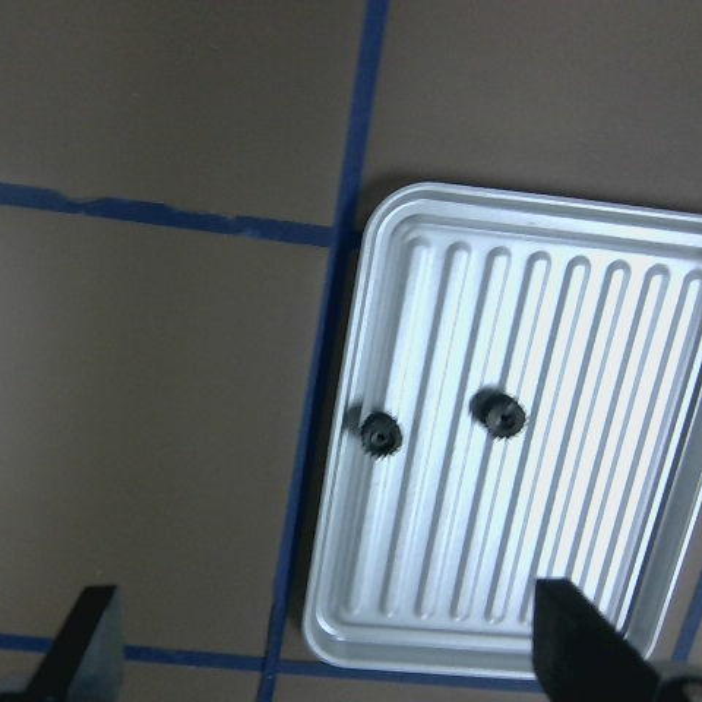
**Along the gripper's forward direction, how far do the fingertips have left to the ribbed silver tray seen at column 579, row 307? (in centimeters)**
Close to 17.7 centimeters.

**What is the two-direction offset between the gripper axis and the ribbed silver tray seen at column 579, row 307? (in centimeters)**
Move 13.6 centimeters to the right and 5.9 centimeters up.

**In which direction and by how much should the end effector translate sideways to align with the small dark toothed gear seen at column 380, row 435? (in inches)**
I'd say 1.6 inches to the right.

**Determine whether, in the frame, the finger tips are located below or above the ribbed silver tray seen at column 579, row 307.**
In the frame, the finger tips are below the ribbed silver tray seen at column 579, row 307.

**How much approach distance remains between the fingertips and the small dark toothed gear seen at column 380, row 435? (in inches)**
7.0 inches forward.

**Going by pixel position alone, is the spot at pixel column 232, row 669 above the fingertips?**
No.

